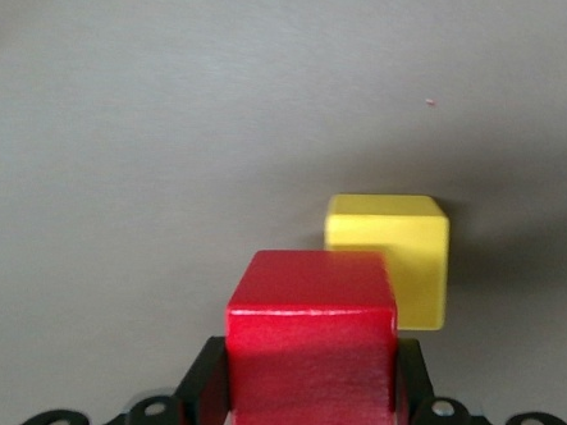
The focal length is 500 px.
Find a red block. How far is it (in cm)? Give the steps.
Position in the image: (309, 312)
Opposite edges: (228, 351), (394, 351)
Span in pixels = 394 - 228 = 166 px
Real span ≈ 4.9 cm
Depth = focal length · real span / span in pixels = 500 · 4.9 / 166 = 14.8 cm
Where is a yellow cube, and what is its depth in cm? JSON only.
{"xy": [399, 225], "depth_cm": 19.5}
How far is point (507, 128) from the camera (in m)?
0.23
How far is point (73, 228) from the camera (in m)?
0.24
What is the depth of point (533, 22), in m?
0.22
